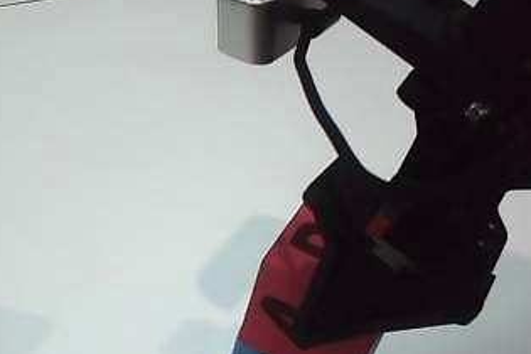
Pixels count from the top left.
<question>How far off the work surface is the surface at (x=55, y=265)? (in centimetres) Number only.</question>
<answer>0.0</answer>
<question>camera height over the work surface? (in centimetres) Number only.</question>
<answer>30.0</answer>
